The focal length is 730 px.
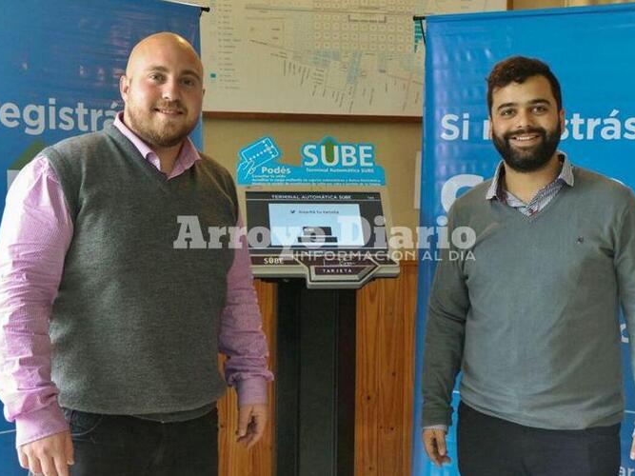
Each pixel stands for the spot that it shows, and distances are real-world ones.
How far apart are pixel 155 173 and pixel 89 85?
0.80 meters

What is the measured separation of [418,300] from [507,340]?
0.91 m

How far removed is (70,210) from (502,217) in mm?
988

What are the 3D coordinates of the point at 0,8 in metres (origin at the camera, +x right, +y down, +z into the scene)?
(-0.89, -0.65, 2.08)

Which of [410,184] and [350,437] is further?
[410,184]

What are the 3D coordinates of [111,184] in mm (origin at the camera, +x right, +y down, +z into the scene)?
(-430, -113, 1538)

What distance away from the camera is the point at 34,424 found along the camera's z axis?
1.39 meters

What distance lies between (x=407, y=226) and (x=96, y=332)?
2.01 m

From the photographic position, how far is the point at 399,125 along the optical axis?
3.26 meters

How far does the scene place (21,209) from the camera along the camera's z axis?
143cm

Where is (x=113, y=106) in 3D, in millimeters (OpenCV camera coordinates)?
(-640, -414, 2309)

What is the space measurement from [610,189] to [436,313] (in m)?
0.54

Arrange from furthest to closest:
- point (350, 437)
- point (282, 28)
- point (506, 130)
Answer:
1. point (282, 28)
2. point (350, 437)
3. point (506, 130)

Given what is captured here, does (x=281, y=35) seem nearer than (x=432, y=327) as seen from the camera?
No

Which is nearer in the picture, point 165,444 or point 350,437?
point 165,444

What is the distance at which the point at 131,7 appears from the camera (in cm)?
232

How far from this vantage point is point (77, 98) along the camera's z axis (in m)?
2.23

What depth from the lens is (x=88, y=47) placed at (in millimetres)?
2241

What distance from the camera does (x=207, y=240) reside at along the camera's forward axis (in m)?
1.65

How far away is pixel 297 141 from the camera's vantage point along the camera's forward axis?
323 centimetres

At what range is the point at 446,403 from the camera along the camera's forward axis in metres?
1.92

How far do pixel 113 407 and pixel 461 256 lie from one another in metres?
0.91

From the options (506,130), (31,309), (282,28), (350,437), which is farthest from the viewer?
(282,28)
